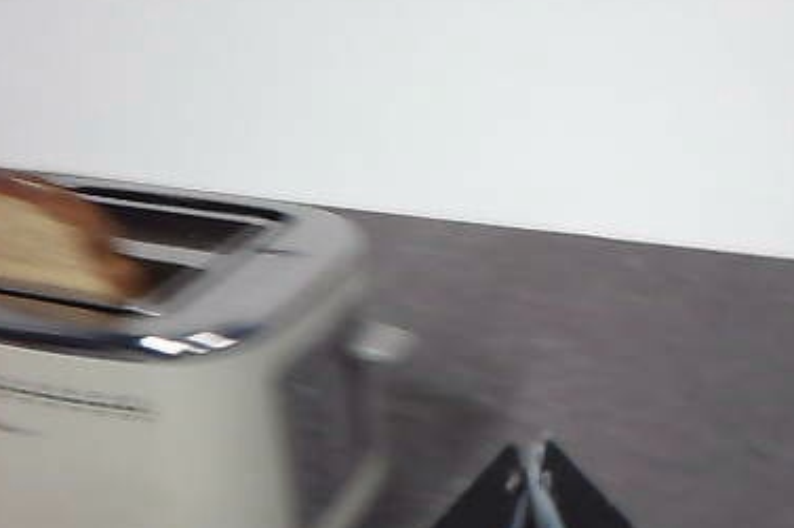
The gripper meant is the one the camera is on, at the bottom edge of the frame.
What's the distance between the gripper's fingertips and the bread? The fingertips are 0.401 meters from the bread.
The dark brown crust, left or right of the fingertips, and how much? That's 0.230 meters left.
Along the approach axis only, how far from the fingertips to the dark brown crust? About 0.315 meters.
